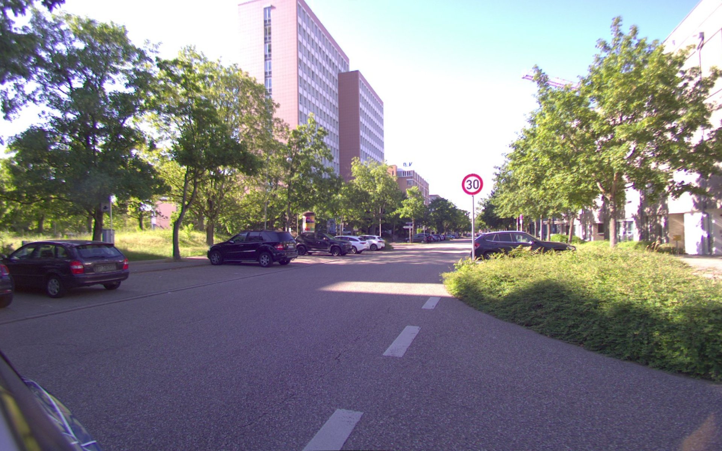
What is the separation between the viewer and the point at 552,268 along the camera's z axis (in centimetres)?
802

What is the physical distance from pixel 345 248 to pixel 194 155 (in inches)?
482

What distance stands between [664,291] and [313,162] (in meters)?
25.7

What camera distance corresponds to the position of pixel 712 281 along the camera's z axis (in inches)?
202

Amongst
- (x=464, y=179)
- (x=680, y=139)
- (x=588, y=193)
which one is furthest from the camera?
(x=588, y=193)

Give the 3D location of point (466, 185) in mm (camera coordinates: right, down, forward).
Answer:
(3059, -1040, 10311)

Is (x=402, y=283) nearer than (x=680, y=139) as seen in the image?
Yes

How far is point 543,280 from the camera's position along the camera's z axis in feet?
23.0

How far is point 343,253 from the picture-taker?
26418 mm

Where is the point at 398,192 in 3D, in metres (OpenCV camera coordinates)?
(4.61, -3.29, 40.63)

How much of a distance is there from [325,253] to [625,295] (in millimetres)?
22154

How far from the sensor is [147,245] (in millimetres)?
27191

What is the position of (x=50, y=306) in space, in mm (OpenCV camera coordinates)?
(-6885, 1822, 8489)

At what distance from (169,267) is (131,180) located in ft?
13.9

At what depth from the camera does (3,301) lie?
7994mm

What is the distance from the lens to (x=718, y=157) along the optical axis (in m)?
15.0

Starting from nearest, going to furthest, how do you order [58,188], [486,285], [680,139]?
[486,285] → [680,139] → [58,188]

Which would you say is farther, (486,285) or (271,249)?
(271,249)

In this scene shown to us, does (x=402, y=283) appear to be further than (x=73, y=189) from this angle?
No

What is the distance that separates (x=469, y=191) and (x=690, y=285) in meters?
5.47

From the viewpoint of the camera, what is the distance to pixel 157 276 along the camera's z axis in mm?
14280

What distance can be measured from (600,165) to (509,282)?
11.5 metres

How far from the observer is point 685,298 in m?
4.87
